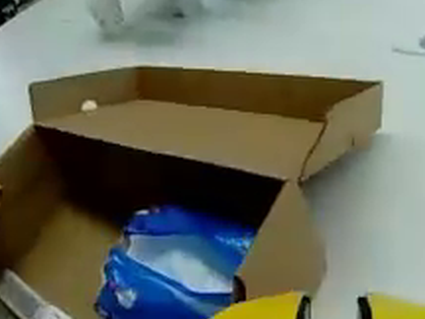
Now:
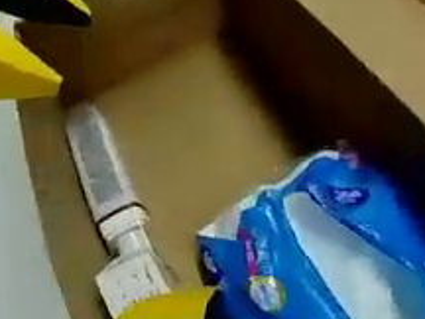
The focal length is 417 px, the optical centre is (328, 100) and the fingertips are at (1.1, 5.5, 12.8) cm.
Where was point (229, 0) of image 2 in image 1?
[60, 171]
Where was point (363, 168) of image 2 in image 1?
[162, 208]
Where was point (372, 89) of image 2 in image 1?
[154, 161]
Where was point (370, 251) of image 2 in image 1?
[175, 241]
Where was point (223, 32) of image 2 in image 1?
[67, 195]
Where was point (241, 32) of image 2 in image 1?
[75, 187]
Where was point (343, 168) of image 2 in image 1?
[152, 214]
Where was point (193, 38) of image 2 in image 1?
[52, 205]
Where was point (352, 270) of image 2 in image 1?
[168, 256]
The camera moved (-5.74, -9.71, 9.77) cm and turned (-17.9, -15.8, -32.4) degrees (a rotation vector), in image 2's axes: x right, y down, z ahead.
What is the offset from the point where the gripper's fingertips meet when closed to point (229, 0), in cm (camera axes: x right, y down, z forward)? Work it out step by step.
Same point in image 1: (60, 171)
Lens distortion: too large to triangulate
Depth by eye ≈ 29.5 cm
Right of the camera ≈ -7.3 cm
Down from the camera ≈ -7.3 cm
From the fingertips = (right, down, depth) - fingertips = (-7.3, -7.3, 29.5) - (1.1, 5.5, 12.8) = (-8.4, -12.8, 16.7) cm
Is that point where the fingertips would close? no
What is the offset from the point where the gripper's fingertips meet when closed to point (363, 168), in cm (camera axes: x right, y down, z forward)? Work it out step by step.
Same point in image 1: (162, 208)
Lens distortion: significant, but it mostly cancels in the depth
Corrected for the turn = (162, 208) rotated by (17.9, 15.8, 32.4) degrees = (286, 11)
Shift in y = 11 - 168 = -157 px
Pixels from centre = 11 - 100 = -89 px
Depth = (focal length · move down - pixels from centre · move ahead) / shift = (417 · (-9.71) - (-89) · 9.77) / (-157) = (-4049.07 - (-869.53)) / (-157) = -3179.54 / (-157) = 20.3 cm
Right of the camera = (x - centre x) · depth / focal length = (363 - 328) · 20.3 / 417 = 1.7 cm
Down from the camera = (y - centre y) · depth / focal length = (168 - 100) · 20.3 / 417 = 3.3 cm
From the fingertips = (right, down, depth) - fingertips = (1.7, 3.3, 20.3) - (1.1, 5.5, 12.8) = (0.6, -2.2, 7.5) cm
Is that point where the fingertips would close? no
